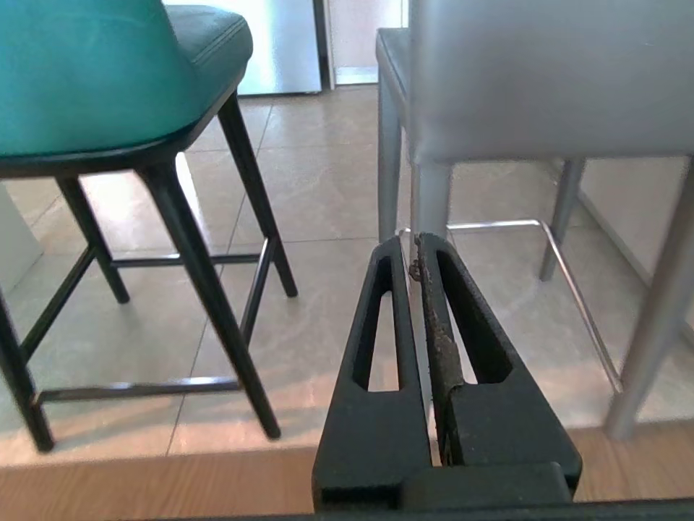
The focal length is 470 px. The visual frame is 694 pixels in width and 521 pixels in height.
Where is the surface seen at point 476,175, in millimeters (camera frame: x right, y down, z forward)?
(441, -290, 1561)

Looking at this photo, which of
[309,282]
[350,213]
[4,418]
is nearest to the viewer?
[4,418]

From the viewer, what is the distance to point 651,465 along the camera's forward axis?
2.439 ft

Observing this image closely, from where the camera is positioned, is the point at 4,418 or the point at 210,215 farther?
the point at 210,215

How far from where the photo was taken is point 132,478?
0.805 metres

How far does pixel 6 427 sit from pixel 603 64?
3.649ft

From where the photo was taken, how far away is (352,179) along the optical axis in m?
1.571

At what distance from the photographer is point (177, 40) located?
54.0cm

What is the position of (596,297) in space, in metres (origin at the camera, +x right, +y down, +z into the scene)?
(0.592, 0.086, 1.065)

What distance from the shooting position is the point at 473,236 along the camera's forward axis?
50.68 inches

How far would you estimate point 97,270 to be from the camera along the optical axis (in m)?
1.269

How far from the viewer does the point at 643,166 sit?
3.192 ft

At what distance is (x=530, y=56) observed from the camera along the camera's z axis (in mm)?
407

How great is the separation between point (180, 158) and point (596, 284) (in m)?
1.463

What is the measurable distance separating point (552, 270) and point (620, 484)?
53.0 centimetres

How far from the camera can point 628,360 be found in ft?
2.285

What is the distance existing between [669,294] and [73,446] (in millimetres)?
1002

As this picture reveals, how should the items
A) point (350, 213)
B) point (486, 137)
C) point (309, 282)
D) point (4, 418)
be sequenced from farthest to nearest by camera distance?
1. point (350, 213)
2. point (309, 282)
3. point (4, 418)
4. point (486, 137)

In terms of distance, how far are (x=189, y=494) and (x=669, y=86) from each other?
0.865m

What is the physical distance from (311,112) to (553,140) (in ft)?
5.615

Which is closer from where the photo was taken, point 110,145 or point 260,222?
point 110,145

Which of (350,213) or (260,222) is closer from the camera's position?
(260,222)

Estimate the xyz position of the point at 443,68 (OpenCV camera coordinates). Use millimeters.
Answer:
(87, -174, 416)
